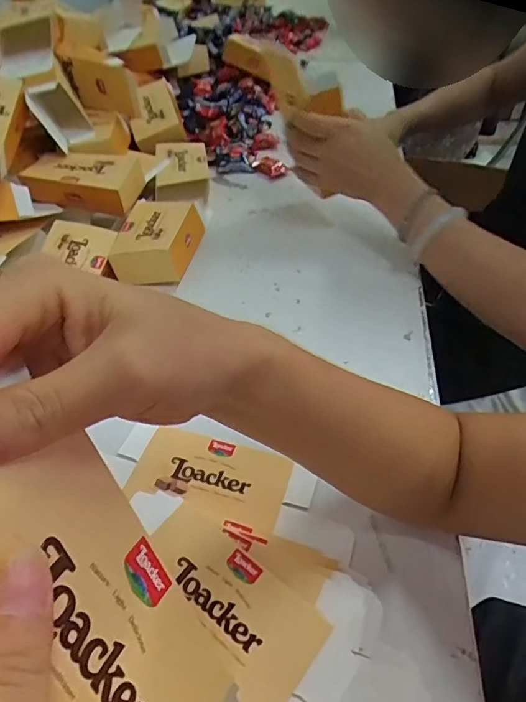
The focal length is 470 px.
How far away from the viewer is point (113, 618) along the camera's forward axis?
144 millimetres

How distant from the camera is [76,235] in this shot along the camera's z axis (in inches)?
20.73

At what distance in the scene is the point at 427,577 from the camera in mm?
313

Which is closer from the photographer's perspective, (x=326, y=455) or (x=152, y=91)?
(x=326, y=455)

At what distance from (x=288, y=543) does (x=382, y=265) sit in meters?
0.332

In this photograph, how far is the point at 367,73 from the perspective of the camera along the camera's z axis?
3.304 ft

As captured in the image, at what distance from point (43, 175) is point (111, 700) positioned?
22.30 inches

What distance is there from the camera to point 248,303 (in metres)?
0.509

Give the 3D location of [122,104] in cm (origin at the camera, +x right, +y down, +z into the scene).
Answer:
(-20.6, -36.1, 69.6)

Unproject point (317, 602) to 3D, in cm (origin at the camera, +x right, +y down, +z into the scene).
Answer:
(3.1, 14.3, 27.1)

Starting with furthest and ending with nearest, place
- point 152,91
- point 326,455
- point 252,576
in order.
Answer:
point 152,91 > point 252,576 > point 326,455

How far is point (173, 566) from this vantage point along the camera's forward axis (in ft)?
0.944

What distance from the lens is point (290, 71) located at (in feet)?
1.647

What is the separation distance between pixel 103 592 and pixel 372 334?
37.9 centimetres

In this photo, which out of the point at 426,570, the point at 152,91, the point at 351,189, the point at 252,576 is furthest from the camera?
the point at 152,91

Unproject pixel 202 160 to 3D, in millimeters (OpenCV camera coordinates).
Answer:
(-85, -268, 668)

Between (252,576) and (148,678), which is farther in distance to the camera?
(252,576)

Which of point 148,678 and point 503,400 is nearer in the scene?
point 148,678

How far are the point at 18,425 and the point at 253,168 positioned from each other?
0.672m

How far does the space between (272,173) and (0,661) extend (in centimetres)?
70.2

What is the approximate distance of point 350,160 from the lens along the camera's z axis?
513mm

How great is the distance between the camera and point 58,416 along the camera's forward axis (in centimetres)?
12.6

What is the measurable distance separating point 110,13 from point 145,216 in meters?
0.587
